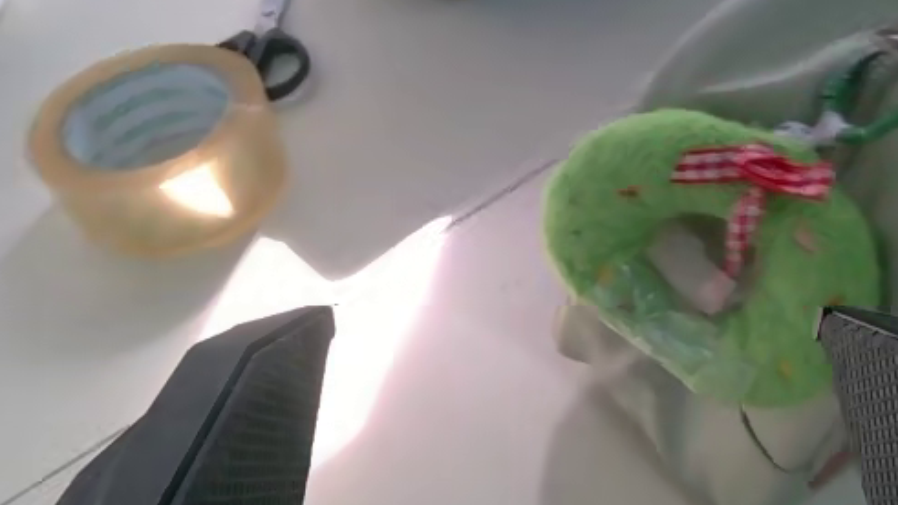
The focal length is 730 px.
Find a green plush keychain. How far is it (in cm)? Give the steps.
Pixel: (659, 167)
Opposite edges: (640, 346), (798, 143)
Apparent size = √((798 - 640)² + (346 - 143)²) = 257 px
Actual size ≈ 5.7 cm
Distance from the camera = focal length · actual size / apparent size = 730 · 5.7 / 257 = 16.2 cm
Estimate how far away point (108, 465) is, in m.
0.064
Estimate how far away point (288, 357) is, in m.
0.085
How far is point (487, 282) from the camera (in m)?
0.314
